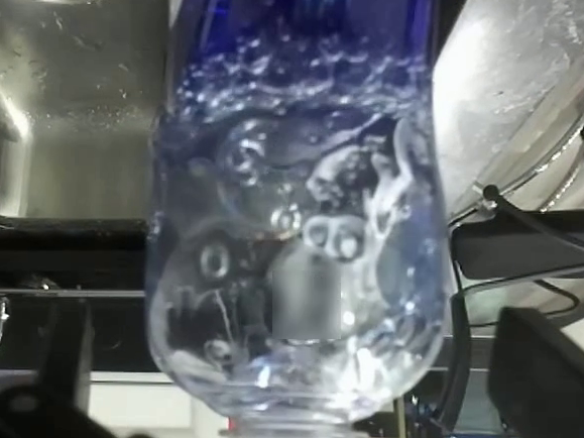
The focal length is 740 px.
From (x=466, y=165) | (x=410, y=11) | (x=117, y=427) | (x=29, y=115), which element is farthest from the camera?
(x=29, y=115)

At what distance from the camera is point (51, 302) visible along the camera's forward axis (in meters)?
0.777

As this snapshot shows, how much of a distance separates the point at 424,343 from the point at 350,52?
0.062m

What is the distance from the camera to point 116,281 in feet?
2.607

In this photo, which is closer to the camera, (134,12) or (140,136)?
(134,12)

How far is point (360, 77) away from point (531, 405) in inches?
2.89

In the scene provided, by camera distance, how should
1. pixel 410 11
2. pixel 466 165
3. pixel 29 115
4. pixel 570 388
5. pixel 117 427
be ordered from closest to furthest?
pixel 570 388, pixel 410 11, pixel 466 165, pixel 117 427, pixel 29 115

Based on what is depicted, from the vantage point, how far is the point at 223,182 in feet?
0.505

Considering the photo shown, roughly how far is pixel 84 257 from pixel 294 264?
27.46 inches

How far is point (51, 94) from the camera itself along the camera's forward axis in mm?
792

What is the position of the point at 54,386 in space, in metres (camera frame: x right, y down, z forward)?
(-0.039, 0.028, 0.118)

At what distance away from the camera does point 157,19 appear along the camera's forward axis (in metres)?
0.681

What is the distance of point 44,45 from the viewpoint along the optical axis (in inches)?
27.95

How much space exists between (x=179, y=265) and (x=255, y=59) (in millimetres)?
47

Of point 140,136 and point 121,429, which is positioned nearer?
point 121,429

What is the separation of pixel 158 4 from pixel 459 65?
0.289m

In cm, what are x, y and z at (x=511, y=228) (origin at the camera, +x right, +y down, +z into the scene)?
(56.1, 2.7, 207.0)

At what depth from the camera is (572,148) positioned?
8.605ft

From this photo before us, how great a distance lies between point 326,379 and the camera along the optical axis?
0.149 meters

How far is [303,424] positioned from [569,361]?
49mm

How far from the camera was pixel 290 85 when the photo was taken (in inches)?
6.21

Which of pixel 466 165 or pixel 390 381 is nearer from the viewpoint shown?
pixel 390 381

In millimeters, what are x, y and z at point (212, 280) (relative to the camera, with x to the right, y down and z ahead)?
(-16, 12, 151)
